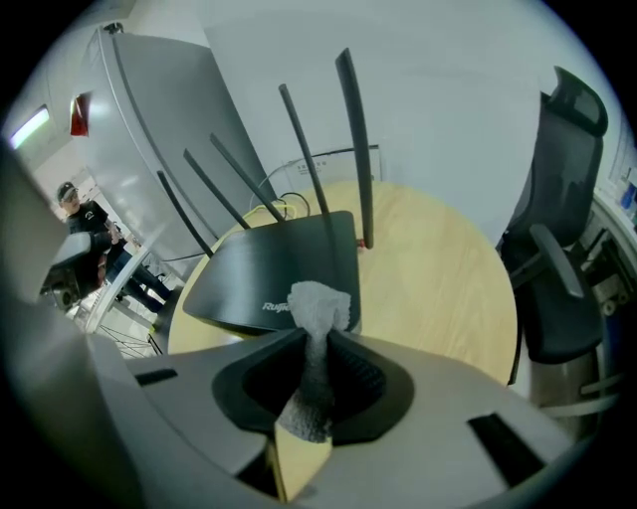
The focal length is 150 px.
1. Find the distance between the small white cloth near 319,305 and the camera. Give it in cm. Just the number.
10.9
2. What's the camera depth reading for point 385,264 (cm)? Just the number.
19.0
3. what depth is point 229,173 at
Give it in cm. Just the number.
51.1
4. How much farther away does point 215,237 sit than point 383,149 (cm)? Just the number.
8.7
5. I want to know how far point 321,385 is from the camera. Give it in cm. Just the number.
9.1
